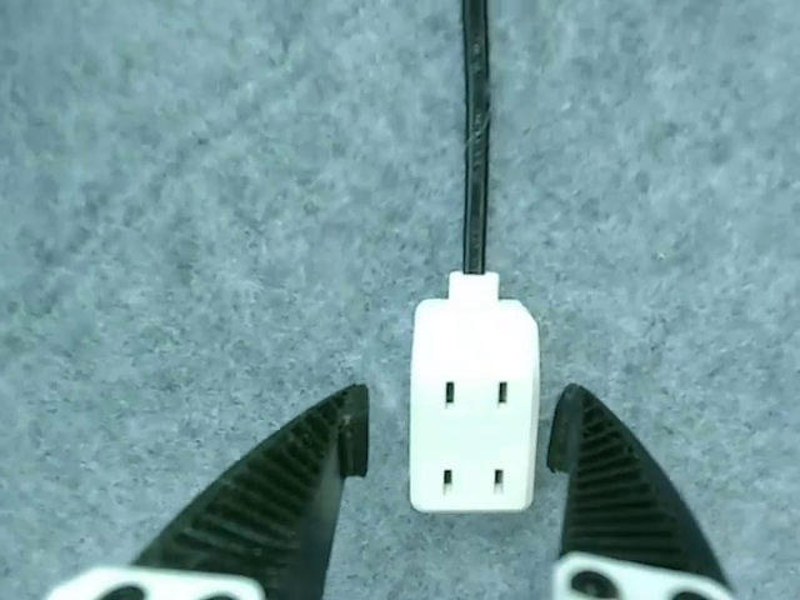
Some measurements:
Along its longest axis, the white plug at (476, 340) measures 5 centimetres.
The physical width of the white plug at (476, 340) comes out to 3 centimetres.
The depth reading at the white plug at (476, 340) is 12 centimetres.
